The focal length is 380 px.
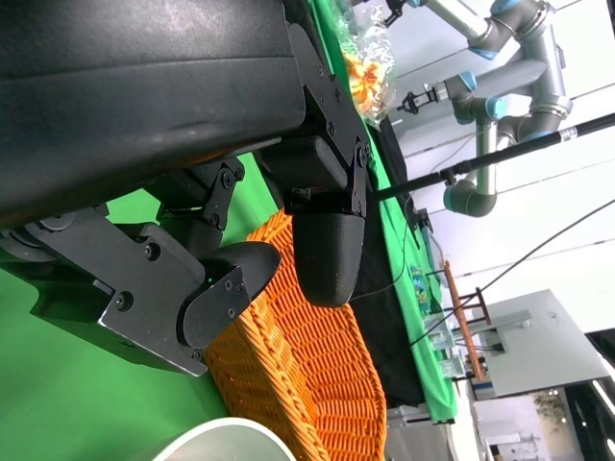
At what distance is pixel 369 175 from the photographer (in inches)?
35.72

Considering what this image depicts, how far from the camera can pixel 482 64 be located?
1620 mm

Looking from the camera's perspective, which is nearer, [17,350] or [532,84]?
[17,350]

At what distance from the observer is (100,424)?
0.23 metres

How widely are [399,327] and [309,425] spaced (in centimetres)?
74.8

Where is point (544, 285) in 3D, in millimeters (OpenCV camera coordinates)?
(1241, 294, 2013)

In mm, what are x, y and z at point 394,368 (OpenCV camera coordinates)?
(217, 371, 1017)

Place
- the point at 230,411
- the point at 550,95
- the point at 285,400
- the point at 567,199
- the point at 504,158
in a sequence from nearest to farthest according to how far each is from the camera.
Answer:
the point at 285,400 < the point at 230,411 < the point at 504,158 < the point at 550,95 < the point at 567,199

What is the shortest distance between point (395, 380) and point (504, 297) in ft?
4.38

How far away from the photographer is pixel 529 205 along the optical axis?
184.0 cm

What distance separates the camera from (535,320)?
4.775 ft

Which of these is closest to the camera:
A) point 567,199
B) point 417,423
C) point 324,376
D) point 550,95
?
point 324,376

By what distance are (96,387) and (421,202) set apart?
1.85 m

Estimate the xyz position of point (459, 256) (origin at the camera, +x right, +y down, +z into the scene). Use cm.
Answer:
(77.5, 13.6, 200.6)

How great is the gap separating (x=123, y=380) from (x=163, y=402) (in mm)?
39

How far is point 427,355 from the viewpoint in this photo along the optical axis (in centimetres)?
100.4

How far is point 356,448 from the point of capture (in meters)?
0.41

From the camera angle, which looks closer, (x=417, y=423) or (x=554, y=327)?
(x=417, y=423)

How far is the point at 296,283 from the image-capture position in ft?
1.47

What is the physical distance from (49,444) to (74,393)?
0.088ft

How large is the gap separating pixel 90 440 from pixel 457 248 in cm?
198.2

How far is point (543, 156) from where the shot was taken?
5.723 feet

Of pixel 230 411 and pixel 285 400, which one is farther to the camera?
pixel 230 411
